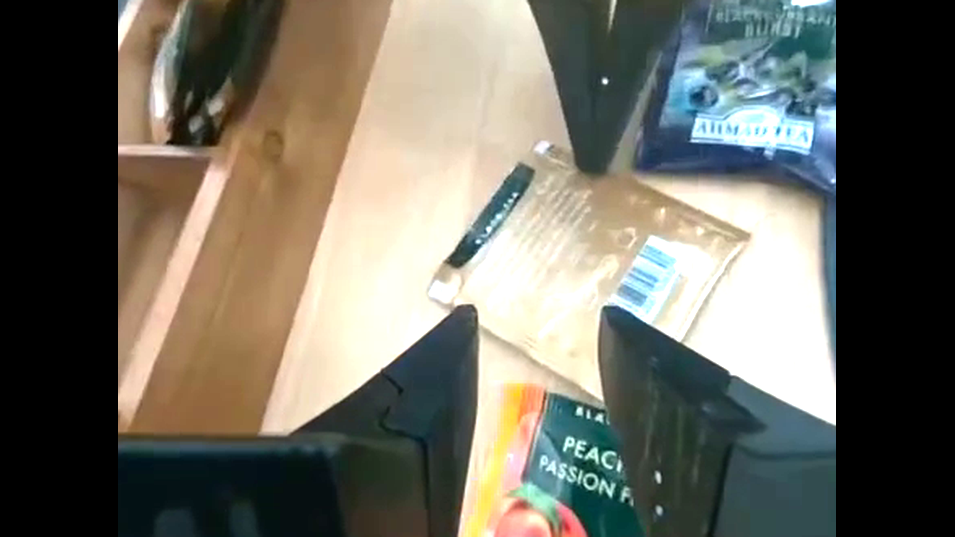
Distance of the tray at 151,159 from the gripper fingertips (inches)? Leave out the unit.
5.4
